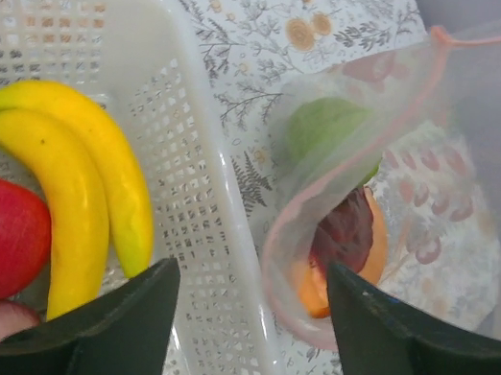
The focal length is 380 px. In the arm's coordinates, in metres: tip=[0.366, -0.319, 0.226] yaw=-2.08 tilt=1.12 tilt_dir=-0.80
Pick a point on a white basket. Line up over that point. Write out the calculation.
White basket: at (118, 43)
Going straight down, the gripper lands at: (131, 274)
Offset right in the picture ≈ -0.036 m
Offset up in the picture ≈ 0.164 m
Picture right, in the arm's axes = (cos(yaw), sin(yaw)) = (cos(-2.08), sin(-2.08)) = (-0.487, -0.873)
Picture up, in the arm's axes = (-sin(yaw), cos(yaw)) = (0.873, -0.487)
Move = offset right × picture right + offset up × picture up = -0.036 × (-0.487, -0.873) + 0.164 × (0.873, -0.487) = (0.161, -0.048) m
Goal = tip + move = (0.366, -0.319) + (0.161, -0.048) = (0.527, -0.367) m
Length of the move = √(0.161² + (-0.048)²) = 0.168 m
Already lined up (within 0.02 m)? 0.168 ≥ 0.02, so no
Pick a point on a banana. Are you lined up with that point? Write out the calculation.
Banana: at (43, 144)
Going straight down, the gripper lands at: (131, 274)
Offset right in the picture ≈ -0.076 m
Offset up in the picture ≈ 0.077 m
Picture right, in the arm's axes = (cos(yaw), sin(yaw)) = (cos(-2.08), sin(-2.08)) = (-0.487, -0.873)
Picture up, in the arm's axes = (-sin(yaw), cos(yaw)) = (0.873, -0.487)
Move = offset right × picture right + offset up × picture up = -0.076 × (-0.487, -0.873) + 0.077 × (0.873, -0.487) = (0.104, 0.029) m
Goal = tip + move = (0.366, -0.319) + (0.104, 0.029) = (0.470, -0.290) m
Length of the move = √(0.104² + 0.029²) = 0.108 m
Lined up (within 0.02 m)? 0.108 ≥ 0.02, so no
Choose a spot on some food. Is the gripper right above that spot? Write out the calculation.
Food: at (3, 222)
Going straight down, the gripper lands at: (131, 274)
Offset right in the picture ≈ -0.092 m
Offset up in the picture ≈ 0.025 m
Picture right, in the arm's axes = (cos(yaw), sin(yaw)) = (cos(-2.08), sin(-2.08)) = (-0.487, -0.873)
Picture up, in the arm's axes = (-sin(yaw), cos(yaw)) = (0.873, -0.487)
Move = offset right × picture right + offset up × picture up = -0.092 × (-0.487, -0.873) + 0.025 × (0.873, -0.487) = (0.067, 0.068) m
Goal = tip + move = (0.366, -0.319) + (0.067, 0.068) = (0.433, -0.251) m
Length of the move = √(0.067² + 0.068²) = 0.095 m
Lined up (within 0.02 m)? 0.095 ≥ 0.02, so no
